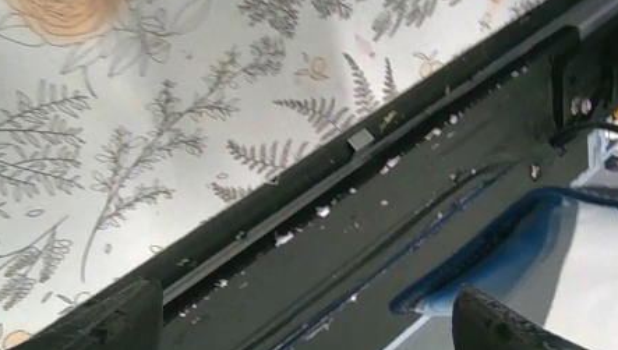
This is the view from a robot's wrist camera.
**From the camera, how far is the spot at 607,116? Use mm. Reply in plain English.**
Close to 448 millimetres.

**From the camera, how far is the spot at 495,165? Use mm. Reply in plain English.**
Close to 391 millimetres.

**From the camera, how far is the spot at 177,35? Use mm. Reply in plain English.**
Close to 237 millimetres.

